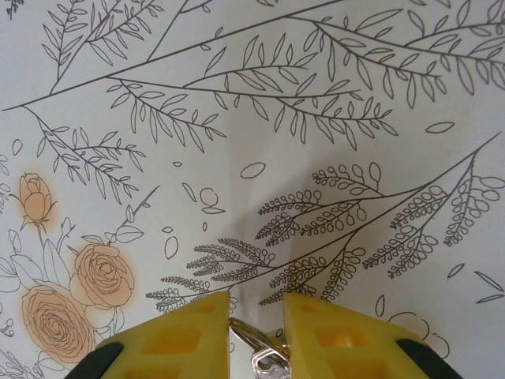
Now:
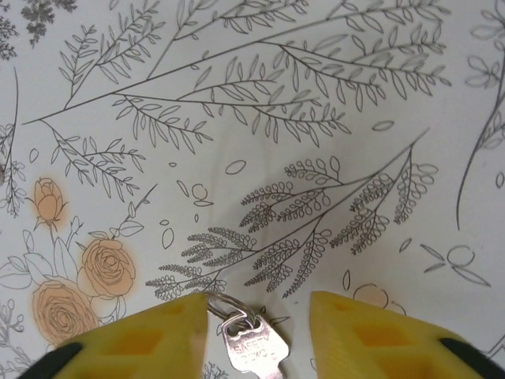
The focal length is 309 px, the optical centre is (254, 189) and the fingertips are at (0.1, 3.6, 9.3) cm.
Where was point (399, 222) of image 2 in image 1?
[450, 244]
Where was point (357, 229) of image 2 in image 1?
[397, 249]
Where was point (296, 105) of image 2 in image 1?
[330, 98]
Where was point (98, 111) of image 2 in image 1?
[89, 98]
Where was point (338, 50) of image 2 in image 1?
[388, 29]
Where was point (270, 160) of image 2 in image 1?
[295, 164]
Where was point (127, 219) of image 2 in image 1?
[124, 224]
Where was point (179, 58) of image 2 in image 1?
[186, 36]
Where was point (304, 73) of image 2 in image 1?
[342, 58]
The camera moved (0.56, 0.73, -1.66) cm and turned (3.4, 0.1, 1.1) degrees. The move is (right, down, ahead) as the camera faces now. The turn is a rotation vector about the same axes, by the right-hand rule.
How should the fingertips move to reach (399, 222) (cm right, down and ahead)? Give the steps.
In image 1: (450, 244)
Lens distortion: small
With the camera's turn undone = (450, 244) rotated by (-3.4, -0.1, -1.1) degrees = (453, 259)
Disparity in x = 453 - 399 = 54 px
Pixels from centre = 453 - 254 = 199 px
Depth = (focal length * move right - pixels from centre * move ahead) / disparity = (309 * 0.56 - 199 * (-1.66)) / 54 = (173.04 - (-330.34)) / 54 = 503.38 / 54 = 9.3 cm
Right of the camera = (x - centre x) * depth / focal length = (399 - 254) * 9.3 / 309 = 4.4 cm
Down from the camera = (y - centre y) * depth / focal length = (222 - 189) * 9.3 / 309 = 1.0 cm
From the fingertips = (right, down, depth) - fingertips = (4.4, 1.0, 9.3) - (0.1, 3.6, 9.3) = (4.3, -2.6, 0.0) cm
If I closed now, would that point be between the fingertips? no
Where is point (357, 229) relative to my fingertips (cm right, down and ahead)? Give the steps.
In image 1: (397, 249)
Lens distortion: small
With the camera's turn undone = (397, 249) rotated by (-3.4, -0.1, -1.1) degrees = (400, 265)
Disparity in x = 400 - 357 = 43 px
Pixels from centre = 400 - 254 = 146 px
Depth = (focal length * move right - pixels from centre * move ahead) / disparity = (309 * 0.56 - 146 * (-1.66)) / 43 = (173.04 - (-242.36)) / 43 = 415.4 / 43 = 9.7 cm
Right of the camera = (x - centre x) * depth / focal length = (357 - 254) * 9.7 / 309 = 3.2 cm
Down from the camera = (y - centre y) * depth / focal length = (229 - 189) * 9.7 / 309 = 1.3 cm
From the fingertips = (right, down, depth) - fingertips = (3.2, 1.3, 9.7) - (0.1, 3.6, 9.3) = (3.1, -2.3, 0.4) cm
If I closed now, would that point be between the fingertips? no
